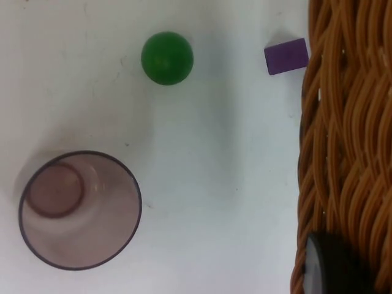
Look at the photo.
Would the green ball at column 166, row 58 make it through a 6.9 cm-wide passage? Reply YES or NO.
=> YES.
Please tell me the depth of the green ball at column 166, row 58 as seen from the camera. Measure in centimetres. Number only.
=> 31.2
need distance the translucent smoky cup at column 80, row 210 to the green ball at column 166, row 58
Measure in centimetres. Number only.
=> 14.5
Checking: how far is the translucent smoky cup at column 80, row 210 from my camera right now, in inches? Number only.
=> 12.3
